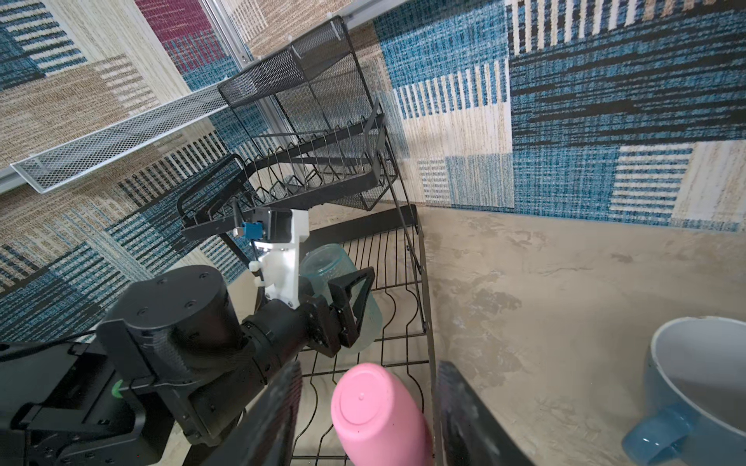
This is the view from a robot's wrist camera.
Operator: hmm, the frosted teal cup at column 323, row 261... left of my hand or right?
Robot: The answer is left.
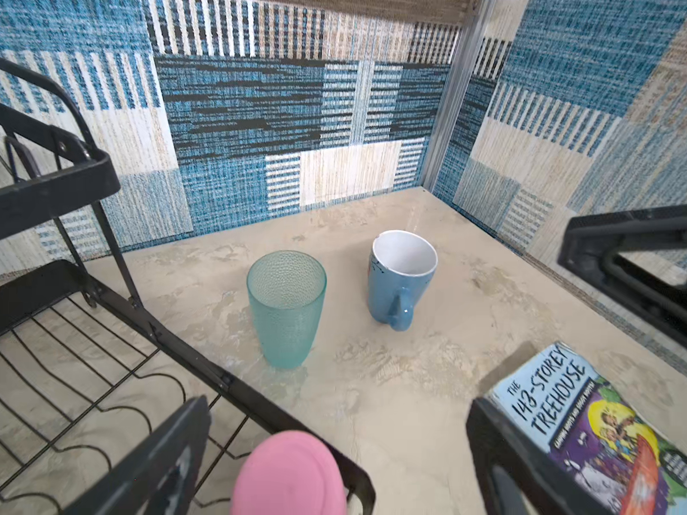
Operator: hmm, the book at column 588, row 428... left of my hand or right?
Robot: The answer is right.
